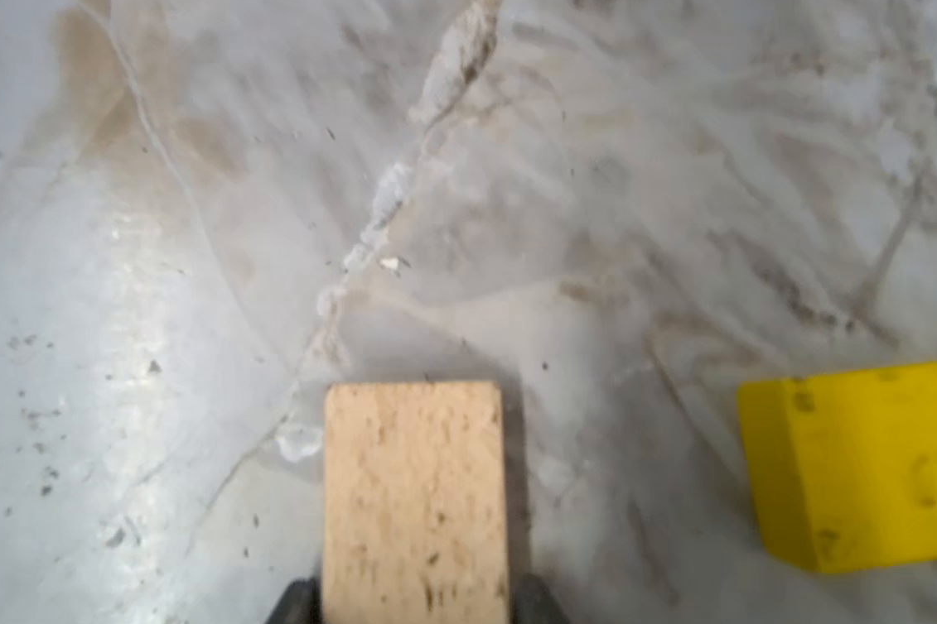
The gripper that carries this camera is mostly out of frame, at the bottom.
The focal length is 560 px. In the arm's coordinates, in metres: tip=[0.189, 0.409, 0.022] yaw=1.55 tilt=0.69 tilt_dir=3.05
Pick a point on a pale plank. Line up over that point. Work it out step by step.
Pale plank: at (414, 487)
Where the gripper would land: (421, 609)
Error right in the picture: about -0.001 m
Error up in the picture: about 0.020 m
Picture right, in the arm's axes = (cos(yaw), sin(yaw)) = (cos(1.55), sin(1.55)) = (0.021, 1.000)
Picture up, in the arm's axes = (-sin(yaw), cos(yaw)) = (-1.000, 0.021)
Move = error right * picture right + error up * picture up = -0.001 * (0.021, 1.000) + 0.020 * (-1.000, 0.021) = (-0.020, -0.001) m
New position = tip + move = (0.189, 0.409) + (-0.020, -0.001) = (0.169, 0.408) m
Distance to move = sqrt((-0.020)^2 + (-0.001)^2) = 0.02002 m
Lined up before moving (within 0.02 m)? 0.02002 >= 0.02, so no
